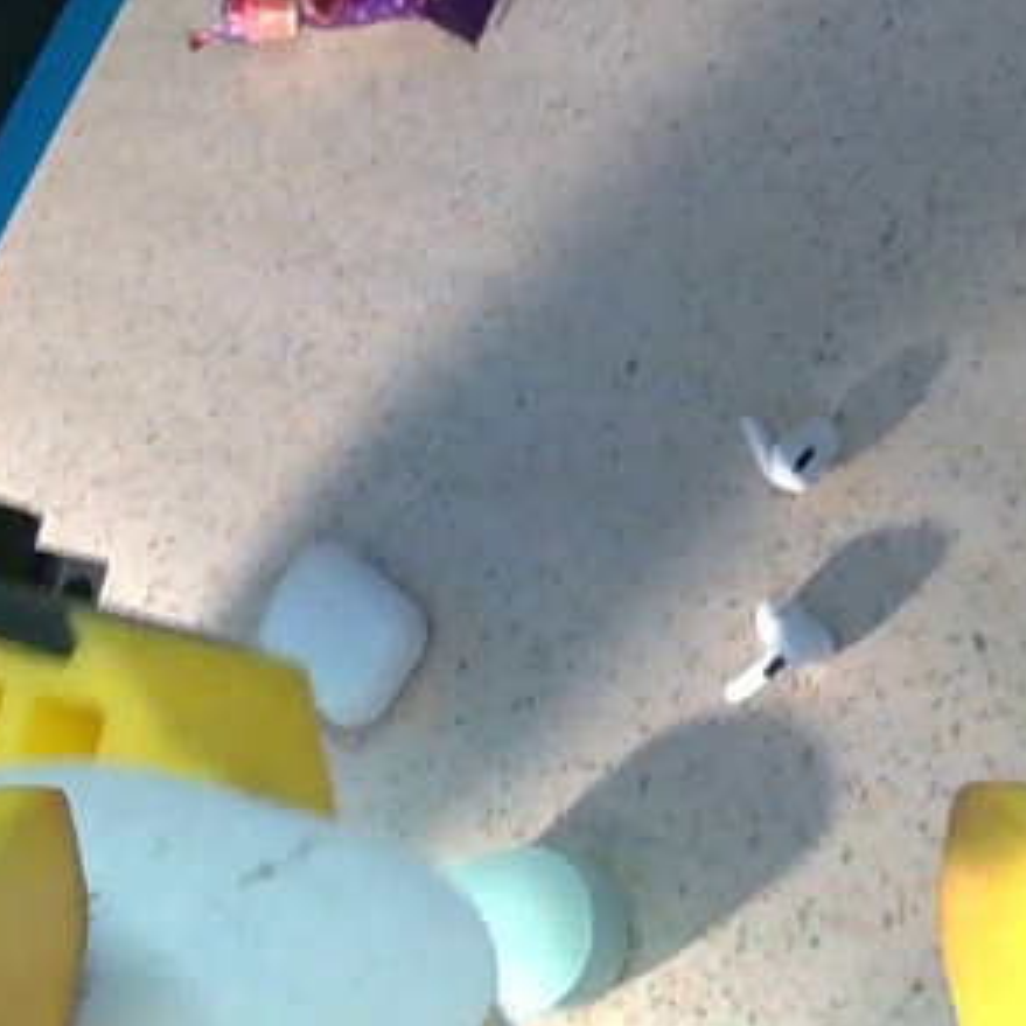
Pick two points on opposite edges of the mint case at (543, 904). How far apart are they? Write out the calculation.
Physical size ≈ 3.9 cm
Opposite edges: (520, 849), (585, 1000)
Apparent size = √((585 − 520)² + (1000 − 849)²) = 164 px
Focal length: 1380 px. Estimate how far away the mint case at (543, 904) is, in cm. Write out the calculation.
Depth = focal length × physical size ÷ apparent size = 1380 × 3.9 ÷ 164 = 32.8 cm
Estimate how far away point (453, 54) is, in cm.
53.4
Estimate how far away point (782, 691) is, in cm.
35.5
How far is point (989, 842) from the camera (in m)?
0.085
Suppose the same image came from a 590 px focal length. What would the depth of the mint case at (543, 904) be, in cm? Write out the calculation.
Depth = focal length × physical size ÷ apparent size = 590 × 3.9 ÷ 164 = 14.0 cm
